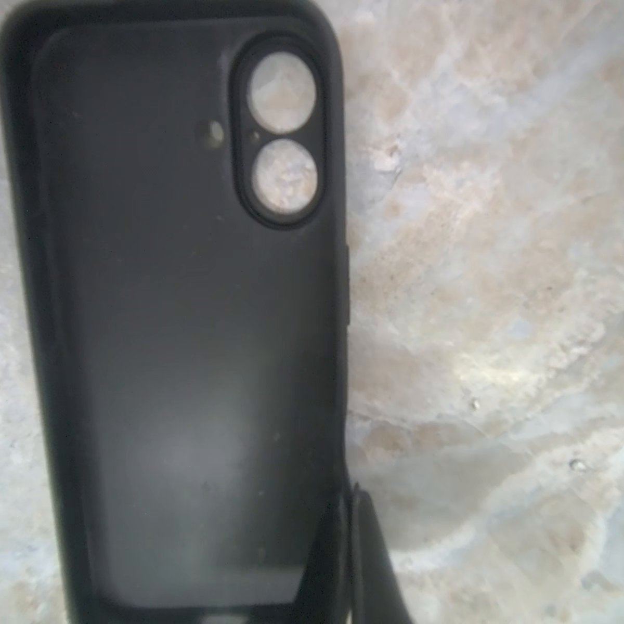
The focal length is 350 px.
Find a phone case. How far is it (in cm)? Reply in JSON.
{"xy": [189, 310], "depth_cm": 9.1}
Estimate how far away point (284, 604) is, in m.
0.106
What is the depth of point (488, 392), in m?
0.094
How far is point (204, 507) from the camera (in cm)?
10.1
